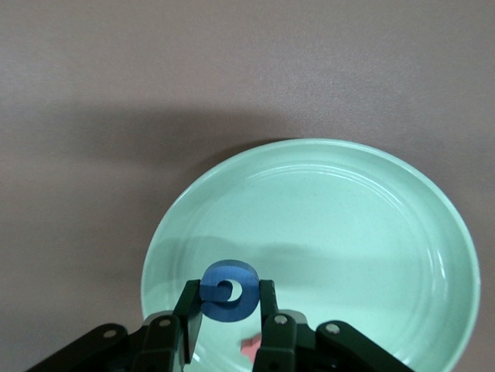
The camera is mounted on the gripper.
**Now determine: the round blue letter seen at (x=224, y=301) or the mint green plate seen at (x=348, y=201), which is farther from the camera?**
the mint green plate

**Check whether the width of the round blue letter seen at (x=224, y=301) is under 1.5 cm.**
nope

